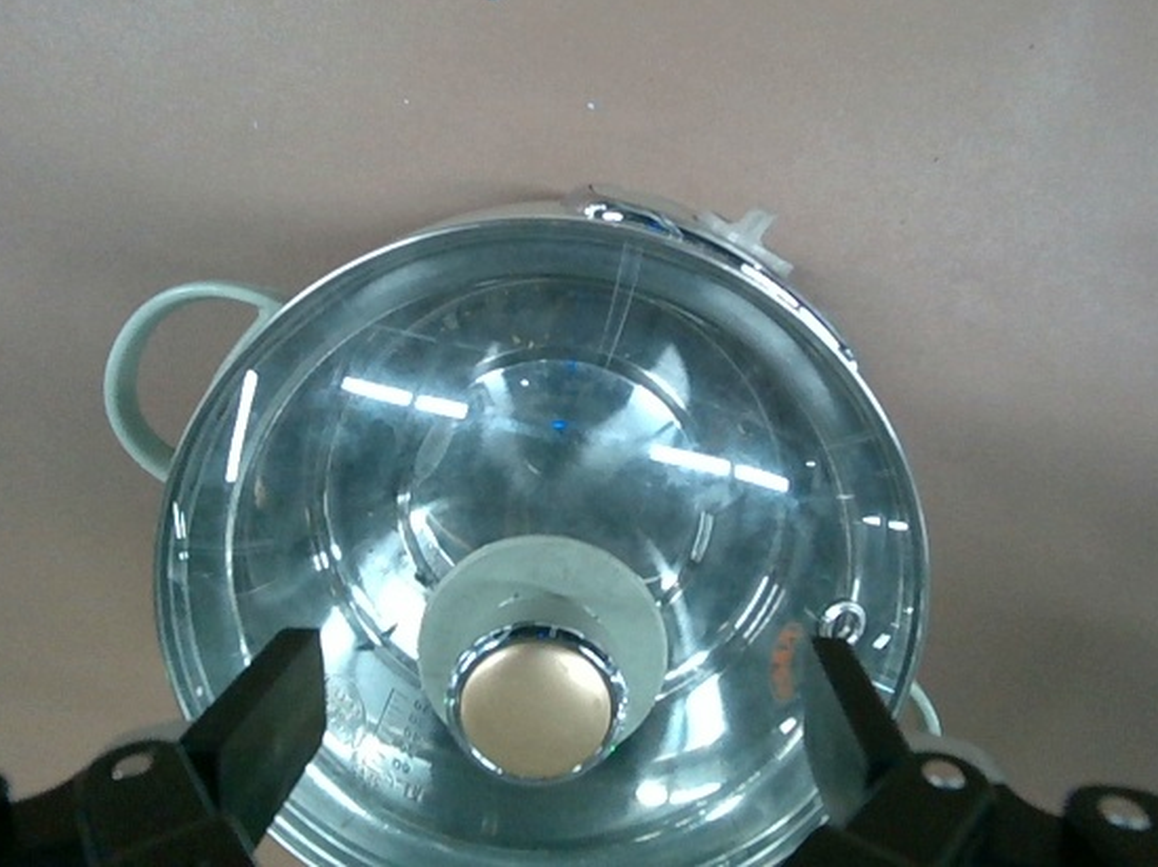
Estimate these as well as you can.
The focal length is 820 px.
The distance from the camera to the lid knob at (535,699) is 19.8 cm.
From the image, the width of the lid knob at (535,699) is estimated at 3.8 cm.
